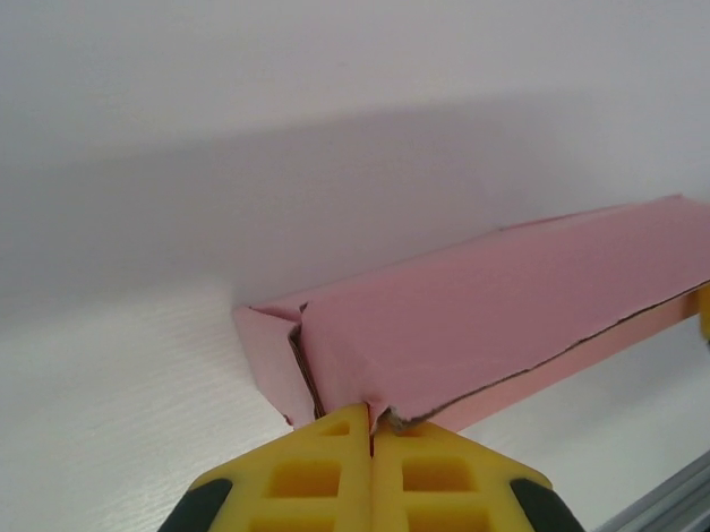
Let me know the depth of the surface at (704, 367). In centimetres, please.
It's about 32.0 centimetres away.
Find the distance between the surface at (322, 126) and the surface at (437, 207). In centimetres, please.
Just about 7.5 centimetres.
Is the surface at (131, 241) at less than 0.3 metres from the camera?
Yep
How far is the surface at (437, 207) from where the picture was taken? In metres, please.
I'd say 0.240 metres.
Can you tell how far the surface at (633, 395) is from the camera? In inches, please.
Approximately 11.4 inches.
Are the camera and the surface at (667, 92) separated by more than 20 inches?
Nope
